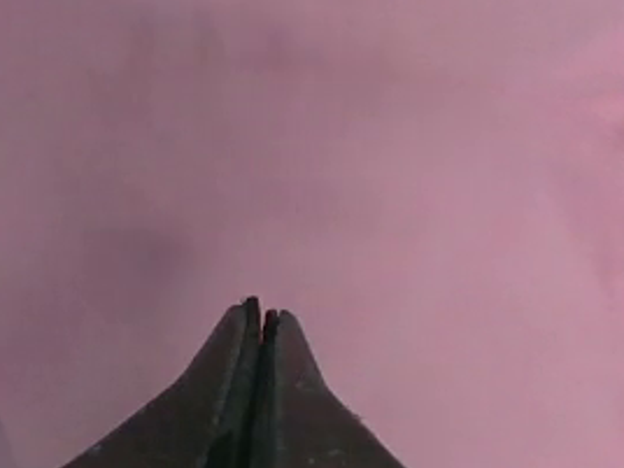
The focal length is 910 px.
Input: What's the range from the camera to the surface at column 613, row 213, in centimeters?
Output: 27.9 centimeters
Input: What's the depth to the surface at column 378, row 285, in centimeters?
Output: 25.0 centimeters
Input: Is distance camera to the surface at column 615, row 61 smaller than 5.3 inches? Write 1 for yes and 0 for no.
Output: 0
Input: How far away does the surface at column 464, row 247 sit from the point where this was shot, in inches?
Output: 10.2 inches
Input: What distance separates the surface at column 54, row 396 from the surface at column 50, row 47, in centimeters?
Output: 8.2 centimeters
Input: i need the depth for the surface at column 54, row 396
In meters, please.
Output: 0.218 meters
